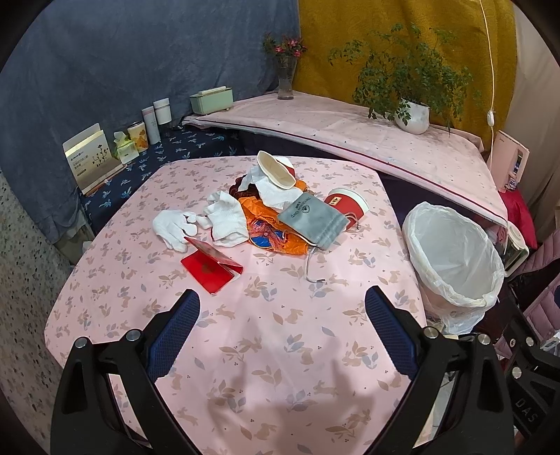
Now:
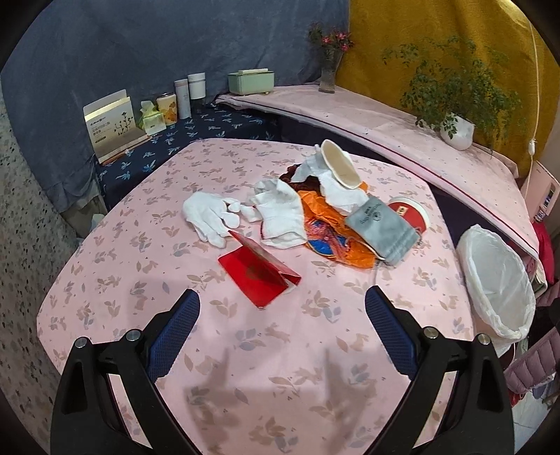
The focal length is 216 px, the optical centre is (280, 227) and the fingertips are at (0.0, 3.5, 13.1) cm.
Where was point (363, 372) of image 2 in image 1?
[297, 341]
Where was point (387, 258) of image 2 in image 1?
[318, 243]
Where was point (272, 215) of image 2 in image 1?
[219, 220]
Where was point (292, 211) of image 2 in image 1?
[234, 215]
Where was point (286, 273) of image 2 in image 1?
[230, 265]
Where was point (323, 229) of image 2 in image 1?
[263, 227]
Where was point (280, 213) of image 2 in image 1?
[225, 218]
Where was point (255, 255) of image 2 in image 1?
[206, 255]
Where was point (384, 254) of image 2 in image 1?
[315, 240]
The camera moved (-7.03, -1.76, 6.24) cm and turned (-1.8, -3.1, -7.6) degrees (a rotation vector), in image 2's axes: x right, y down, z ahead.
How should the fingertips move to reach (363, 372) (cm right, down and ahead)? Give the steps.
Same point in image 1: (297, 341)
Lens distortion: too large to triangulate
Estimated depth ≈ 17.5 cm
Right of the camera ≈ 8.6 cm
Down from the camera ≈ 15.2 cm
From the fingertips = (right, down, depth) - fingertips = (8.6, 15.2, 17.5) - (0.0, 3.5, 13.1) = (8.6, 11.7, 4.4) cm
Would closing now pinch that exact spot? no
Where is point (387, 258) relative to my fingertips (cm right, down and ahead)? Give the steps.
Same point in image 1: (318, 243)
Lens distortion: too large to triangulate
Estimated depth ≈ 26.1 cm
Right of the camera ≈ 14.2 cm
Down from the camera ≈ 4.2 cm
From the fingertips = (right, down, depth) - fingertips = (14.2, 4.2, 26.1) - (0.0, 3.5, 13.1) = (14.2, 0.7, 13.0) cm
Would closing now pinch that exact spot? no
